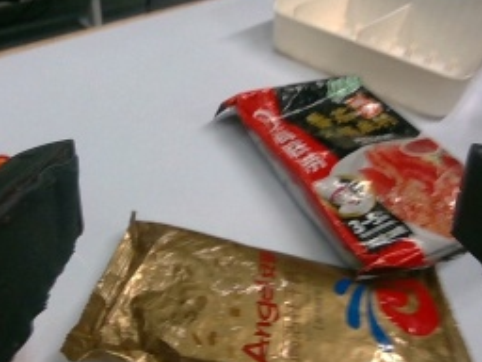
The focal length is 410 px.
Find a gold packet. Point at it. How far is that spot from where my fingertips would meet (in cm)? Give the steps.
Where the fingertips would meet: at (264, 172), depth ~ 11.4 cm
Gold packet: at (255, 315), depth ~ 20.1 cm
Forward = object depth - fingertip depth = 20.1 - 11.4 = 8.7 cm
Right of the fingertips ~ 0.3 cm
Down from the fingertips ~ 7.6 cm
Total distance = sqrt(forward**2 + right**2 + down**2) = sqrt(8.7**2 + 0.3**2 + 7.6**2) = 11.6 cm
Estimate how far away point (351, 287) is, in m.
0.217
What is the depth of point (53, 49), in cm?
45.2
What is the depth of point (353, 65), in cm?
42.6
